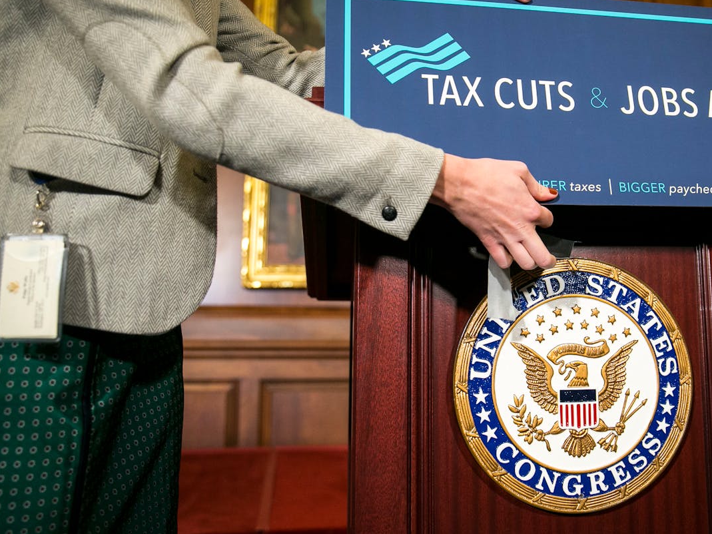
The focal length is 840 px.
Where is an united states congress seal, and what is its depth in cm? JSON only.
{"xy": [575, 387], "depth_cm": 97.4}
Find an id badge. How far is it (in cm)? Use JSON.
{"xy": [30, 287], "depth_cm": 88.7}
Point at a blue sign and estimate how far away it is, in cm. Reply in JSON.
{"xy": [572, 88], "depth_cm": 97.7}
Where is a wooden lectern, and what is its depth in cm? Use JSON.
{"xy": [429, 443], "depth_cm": 94.5}
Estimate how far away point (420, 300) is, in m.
0.957
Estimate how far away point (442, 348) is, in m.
0.969
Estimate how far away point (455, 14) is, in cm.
98.7
